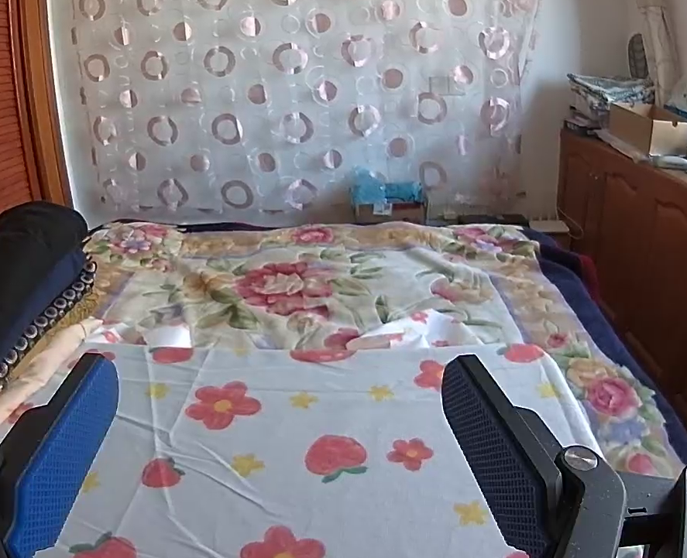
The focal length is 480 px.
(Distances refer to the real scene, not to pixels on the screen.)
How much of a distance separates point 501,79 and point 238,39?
1.179 metres

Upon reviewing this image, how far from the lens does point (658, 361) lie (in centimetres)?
134.9

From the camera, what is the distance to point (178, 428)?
399 millimetres

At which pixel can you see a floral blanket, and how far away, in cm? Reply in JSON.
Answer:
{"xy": [307, 288], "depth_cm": 120.0}

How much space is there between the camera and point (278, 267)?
4.280ft

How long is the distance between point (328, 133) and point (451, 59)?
0.645 metres

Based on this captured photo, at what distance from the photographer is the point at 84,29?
1.821 metres

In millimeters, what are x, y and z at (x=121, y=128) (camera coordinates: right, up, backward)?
(-1051, 715, -2037)

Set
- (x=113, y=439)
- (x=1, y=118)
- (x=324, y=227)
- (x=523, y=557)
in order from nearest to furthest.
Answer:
(x=523, y=557) → (x=113, y=439) → (x=1, y=118) → (x=324, y=227)

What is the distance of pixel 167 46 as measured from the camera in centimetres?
188.0

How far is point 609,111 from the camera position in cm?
162.2

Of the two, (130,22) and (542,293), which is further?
(130,22)

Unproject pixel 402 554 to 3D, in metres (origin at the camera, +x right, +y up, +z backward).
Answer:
(0.045, -0.185, -0.284)

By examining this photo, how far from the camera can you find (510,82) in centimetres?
192.3

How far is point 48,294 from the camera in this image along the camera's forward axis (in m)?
0.451

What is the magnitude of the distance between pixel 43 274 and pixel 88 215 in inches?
81.96

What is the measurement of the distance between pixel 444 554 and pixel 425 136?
196.9 cm
